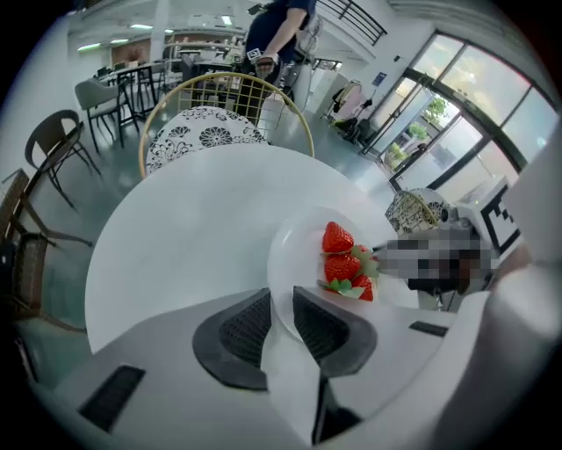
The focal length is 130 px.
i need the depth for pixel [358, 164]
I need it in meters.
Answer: 2.36 m
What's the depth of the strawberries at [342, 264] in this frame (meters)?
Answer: 0.14 m
